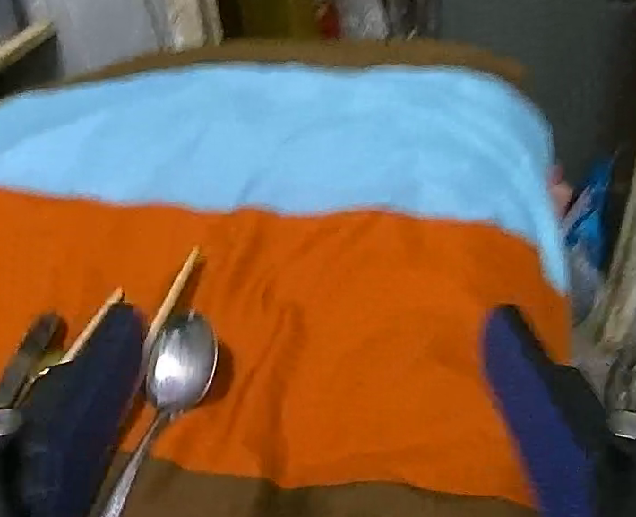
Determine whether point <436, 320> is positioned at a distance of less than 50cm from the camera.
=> yes
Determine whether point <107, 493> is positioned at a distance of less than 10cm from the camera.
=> no
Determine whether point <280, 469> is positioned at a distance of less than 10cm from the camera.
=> no
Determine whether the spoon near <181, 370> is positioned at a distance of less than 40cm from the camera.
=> yes
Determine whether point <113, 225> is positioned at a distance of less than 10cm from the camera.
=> no
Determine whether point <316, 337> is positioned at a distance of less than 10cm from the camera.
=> no
